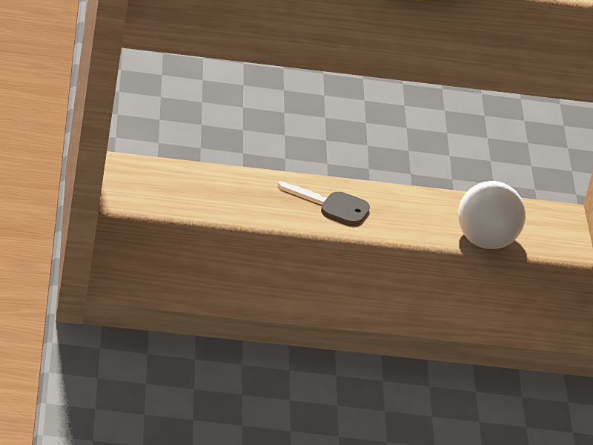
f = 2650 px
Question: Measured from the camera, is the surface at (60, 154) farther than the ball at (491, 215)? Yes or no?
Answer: Yes.

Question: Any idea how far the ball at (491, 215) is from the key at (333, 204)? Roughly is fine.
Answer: About 0.1 meters apart.

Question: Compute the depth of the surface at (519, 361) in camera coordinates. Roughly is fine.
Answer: 1.5 meters.

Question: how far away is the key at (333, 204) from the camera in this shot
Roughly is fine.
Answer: 1.6 meters.

